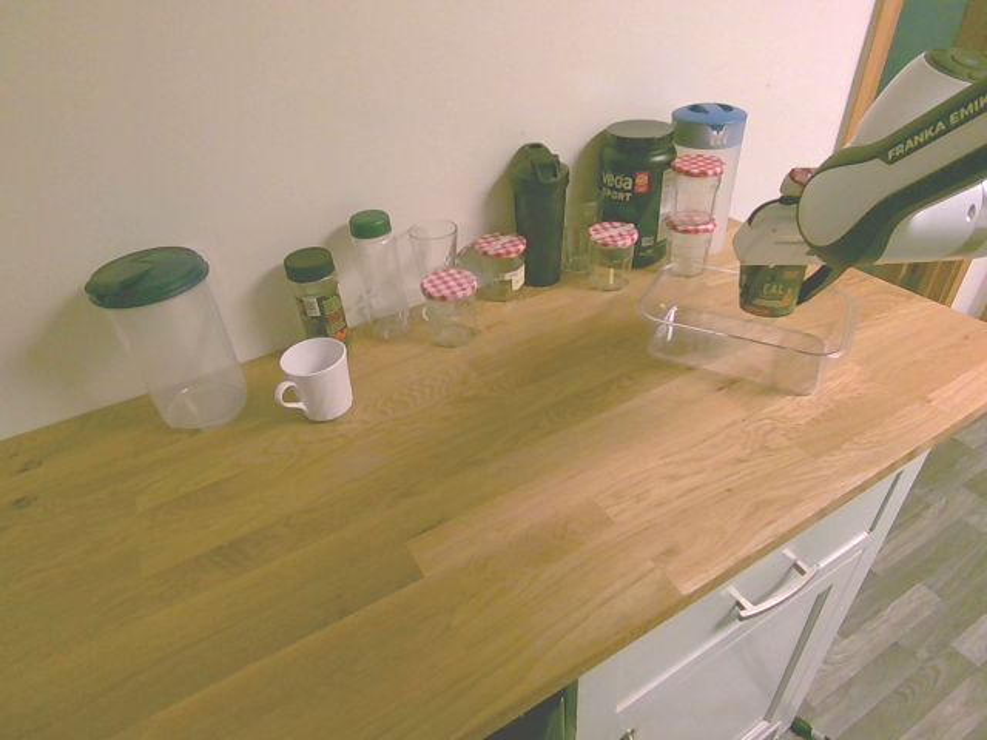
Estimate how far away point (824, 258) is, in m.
0.525
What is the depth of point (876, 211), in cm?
46.5
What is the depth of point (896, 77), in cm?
53.4
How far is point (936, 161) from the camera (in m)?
0.418
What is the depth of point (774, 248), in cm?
68.1
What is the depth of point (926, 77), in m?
0.505
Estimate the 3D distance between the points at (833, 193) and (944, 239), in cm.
9.7
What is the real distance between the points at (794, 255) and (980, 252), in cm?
19.5
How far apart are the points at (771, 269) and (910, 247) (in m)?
0.232
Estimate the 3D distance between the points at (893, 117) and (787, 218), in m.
0.133
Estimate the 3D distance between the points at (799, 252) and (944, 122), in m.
0.284
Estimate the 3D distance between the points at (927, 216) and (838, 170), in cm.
7.6
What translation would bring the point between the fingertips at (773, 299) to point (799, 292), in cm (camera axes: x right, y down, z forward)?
3.3, -1.0, -0.4
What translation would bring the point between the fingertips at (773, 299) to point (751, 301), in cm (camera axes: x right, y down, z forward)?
-3.7, 0.4, -2.0
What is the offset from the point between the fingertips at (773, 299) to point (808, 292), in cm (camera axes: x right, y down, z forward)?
3.5, -0.7, -2.4
